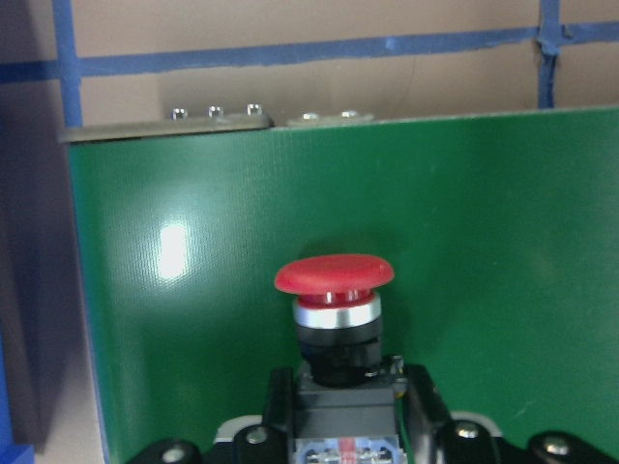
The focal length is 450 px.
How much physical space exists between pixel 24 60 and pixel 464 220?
23.3 cm

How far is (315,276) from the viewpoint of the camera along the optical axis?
0.475 ft

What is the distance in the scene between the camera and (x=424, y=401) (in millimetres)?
129

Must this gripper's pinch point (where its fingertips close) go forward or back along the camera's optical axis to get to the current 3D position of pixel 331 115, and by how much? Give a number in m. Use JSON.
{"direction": "forward", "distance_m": 0.070}

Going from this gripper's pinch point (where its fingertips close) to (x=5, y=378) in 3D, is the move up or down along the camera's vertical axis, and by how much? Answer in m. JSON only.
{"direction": "down", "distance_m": 0.023}

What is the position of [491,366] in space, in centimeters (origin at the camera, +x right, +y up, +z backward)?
(7.0, -5.2, -17.5)

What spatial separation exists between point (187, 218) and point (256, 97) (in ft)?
0.302

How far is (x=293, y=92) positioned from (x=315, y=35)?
3.0 centimetres

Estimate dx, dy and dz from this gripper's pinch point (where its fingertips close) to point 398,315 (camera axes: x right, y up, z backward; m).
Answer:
(0.021, 0.026, -0.013)

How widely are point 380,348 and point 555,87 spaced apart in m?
0.169

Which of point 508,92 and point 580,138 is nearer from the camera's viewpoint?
point 580,138

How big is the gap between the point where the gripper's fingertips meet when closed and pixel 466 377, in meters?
0.050

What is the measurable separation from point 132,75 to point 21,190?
87 millimetres

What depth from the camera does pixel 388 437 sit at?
0.452ft

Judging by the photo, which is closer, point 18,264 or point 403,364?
point 403,364

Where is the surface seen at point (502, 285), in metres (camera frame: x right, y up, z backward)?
(0.073, -0.020, -0.172)

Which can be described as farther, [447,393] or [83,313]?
[83,313]

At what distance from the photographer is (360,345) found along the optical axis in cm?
14.3

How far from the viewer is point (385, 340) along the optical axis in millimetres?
174

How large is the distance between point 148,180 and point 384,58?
5.26 inches

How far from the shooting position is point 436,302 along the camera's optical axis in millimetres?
172

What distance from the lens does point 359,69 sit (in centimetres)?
22.8

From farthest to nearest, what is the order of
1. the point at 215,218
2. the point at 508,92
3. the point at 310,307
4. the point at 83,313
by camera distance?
the point at 83,313 > the point at 508,92 > the point at 215,218 > the point at 310,307

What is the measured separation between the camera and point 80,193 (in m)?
0.168

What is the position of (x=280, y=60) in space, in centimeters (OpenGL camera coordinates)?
(-1.6, 8.8, -22.8)

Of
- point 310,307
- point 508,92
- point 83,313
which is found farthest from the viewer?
point 83,313

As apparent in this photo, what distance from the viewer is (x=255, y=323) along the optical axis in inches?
6.84
